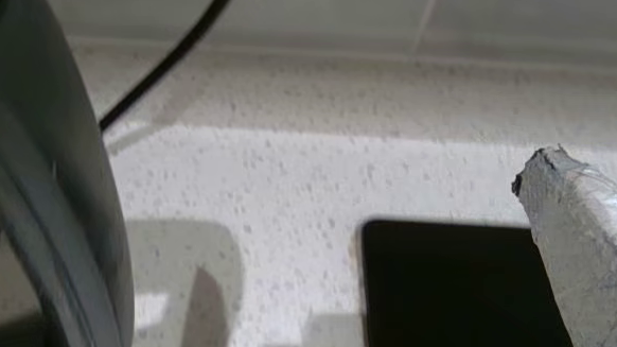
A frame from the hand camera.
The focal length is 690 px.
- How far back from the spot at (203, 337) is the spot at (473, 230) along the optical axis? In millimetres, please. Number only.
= 54
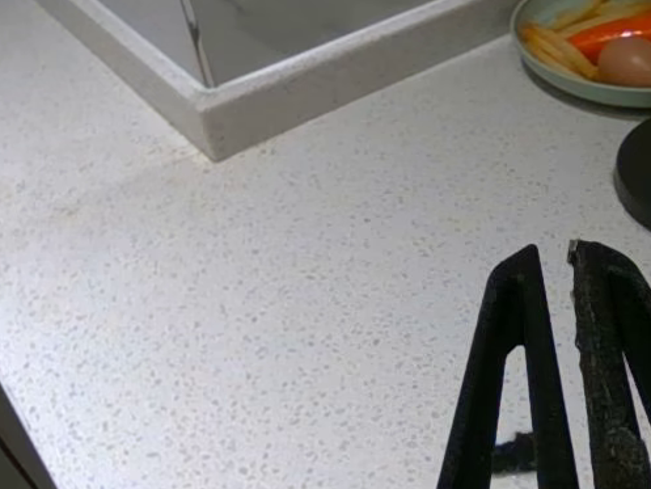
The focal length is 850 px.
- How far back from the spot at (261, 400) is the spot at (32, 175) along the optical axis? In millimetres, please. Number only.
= 192
